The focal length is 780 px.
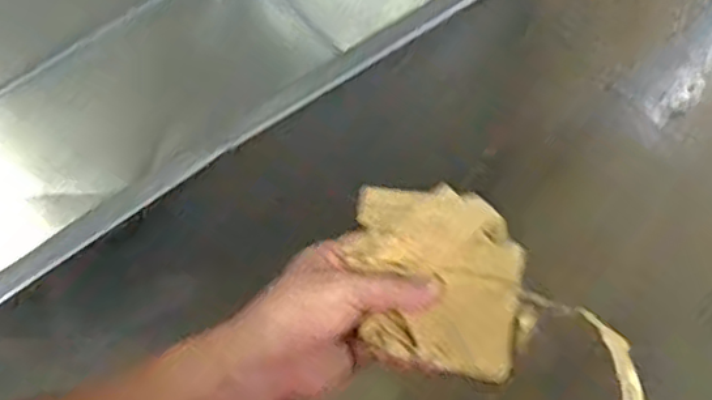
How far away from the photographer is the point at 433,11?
2.320ft

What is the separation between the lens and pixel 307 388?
477 mm

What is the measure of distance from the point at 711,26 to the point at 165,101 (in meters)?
1.22

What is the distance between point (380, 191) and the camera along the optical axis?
53.2cm

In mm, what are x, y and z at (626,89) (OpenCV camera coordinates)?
(574, -234, 1650)

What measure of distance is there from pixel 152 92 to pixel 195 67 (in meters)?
0.11

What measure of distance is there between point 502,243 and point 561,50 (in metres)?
1.26

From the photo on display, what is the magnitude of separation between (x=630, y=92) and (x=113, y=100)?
3.548 ft

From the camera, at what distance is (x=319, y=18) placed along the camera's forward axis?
1.58 meters

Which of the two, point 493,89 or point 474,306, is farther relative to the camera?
point 493,89

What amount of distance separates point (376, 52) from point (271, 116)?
0.11 m

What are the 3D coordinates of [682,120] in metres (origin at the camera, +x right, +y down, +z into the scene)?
(0.716, -0.173, 1.705)

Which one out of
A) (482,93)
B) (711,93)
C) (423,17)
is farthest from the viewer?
(711,93)

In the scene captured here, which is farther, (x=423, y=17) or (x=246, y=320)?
(x=423, y=17)

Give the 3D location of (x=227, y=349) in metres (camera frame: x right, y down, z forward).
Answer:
(-0.075, 0.087, 0.455)

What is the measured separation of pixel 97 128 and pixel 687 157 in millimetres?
1299

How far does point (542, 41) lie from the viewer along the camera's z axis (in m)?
1.66

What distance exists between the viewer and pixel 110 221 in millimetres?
639

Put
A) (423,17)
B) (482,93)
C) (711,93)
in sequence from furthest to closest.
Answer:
(711,93)
(482,93)
(423,17)

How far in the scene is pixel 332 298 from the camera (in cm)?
46.4

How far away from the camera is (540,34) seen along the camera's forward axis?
167.7 centimetres

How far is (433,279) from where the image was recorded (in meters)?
0.49

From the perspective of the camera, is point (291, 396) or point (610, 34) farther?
point (610, 34)
